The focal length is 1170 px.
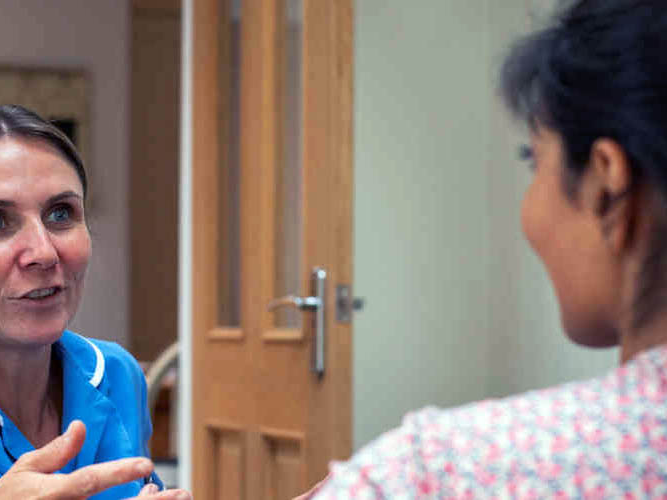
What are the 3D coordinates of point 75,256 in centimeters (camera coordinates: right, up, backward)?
(-30, -1, -135)

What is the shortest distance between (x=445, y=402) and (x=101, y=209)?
2631 millimetres

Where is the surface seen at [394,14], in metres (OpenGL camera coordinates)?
(0.19, 0.75, -3.72)

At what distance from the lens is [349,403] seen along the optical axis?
8.32ft

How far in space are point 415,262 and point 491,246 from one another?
286 mm

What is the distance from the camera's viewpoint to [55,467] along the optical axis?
99 centimetres

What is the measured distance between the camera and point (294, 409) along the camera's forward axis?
268 centimetres

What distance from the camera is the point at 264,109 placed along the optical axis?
286 cm

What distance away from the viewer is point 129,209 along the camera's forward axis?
19.4 feet

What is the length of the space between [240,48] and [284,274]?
2.03 feet

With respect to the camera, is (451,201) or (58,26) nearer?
(451,201)

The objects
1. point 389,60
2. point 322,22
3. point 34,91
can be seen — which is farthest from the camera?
point 34,91

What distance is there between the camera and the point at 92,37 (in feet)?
19.1

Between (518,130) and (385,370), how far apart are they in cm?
301

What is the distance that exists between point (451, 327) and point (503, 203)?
1.44ft

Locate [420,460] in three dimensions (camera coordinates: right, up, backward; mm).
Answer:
(43, -104, -579)

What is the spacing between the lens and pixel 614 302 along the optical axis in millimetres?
647

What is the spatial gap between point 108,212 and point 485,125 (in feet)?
8.46

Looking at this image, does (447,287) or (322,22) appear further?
(447,287)

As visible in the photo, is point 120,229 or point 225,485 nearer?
point 225,485

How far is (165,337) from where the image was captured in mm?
6039

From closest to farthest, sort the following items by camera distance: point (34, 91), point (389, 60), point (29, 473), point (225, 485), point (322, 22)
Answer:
point (29, 473) → point (322, 22) → point (225, 485) → point (389, 60) → point (34, 91)

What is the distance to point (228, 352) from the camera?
3038 mm
